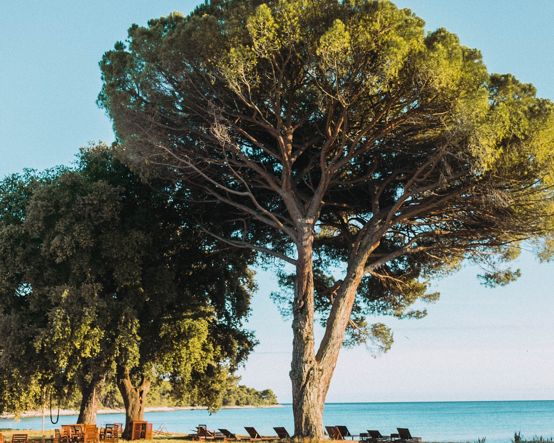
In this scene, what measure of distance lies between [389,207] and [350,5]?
662 cm

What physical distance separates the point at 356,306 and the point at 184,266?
6845 millimetres

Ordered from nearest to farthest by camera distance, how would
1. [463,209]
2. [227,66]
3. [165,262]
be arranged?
[227,66], [463,209], [165,262]

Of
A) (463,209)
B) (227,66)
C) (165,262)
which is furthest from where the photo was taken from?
(165,262)

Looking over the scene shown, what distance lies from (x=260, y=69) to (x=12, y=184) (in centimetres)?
1091

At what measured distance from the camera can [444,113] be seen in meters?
15.7

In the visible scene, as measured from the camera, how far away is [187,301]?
20840mm

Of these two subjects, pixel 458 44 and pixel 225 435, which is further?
pixel 225 435

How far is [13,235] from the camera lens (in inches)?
754

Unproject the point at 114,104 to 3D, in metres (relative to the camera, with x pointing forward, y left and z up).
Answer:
(17.49, 4.85, 3.50)

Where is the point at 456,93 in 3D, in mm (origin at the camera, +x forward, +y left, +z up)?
(15512, -4681, 3338)

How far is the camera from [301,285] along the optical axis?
55.3 ft

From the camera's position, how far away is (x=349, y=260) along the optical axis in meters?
18.2

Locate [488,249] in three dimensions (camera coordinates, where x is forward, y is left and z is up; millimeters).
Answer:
(19144, -6757, -876)

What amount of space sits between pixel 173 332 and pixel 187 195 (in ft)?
15.4

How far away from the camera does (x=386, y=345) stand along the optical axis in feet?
76.1

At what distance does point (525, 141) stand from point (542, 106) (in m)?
1.19

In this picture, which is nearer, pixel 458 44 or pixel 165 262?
pixel 458 44

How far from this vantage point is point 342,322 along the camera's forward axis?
56.7 feet

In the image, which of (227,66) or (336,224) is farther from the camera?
(336,224)

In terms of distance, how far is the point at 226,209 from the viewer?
69.2ft

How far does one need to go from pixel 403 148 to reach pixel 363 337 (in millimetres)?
8774

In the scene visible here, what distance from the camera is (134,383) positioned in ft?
71.8
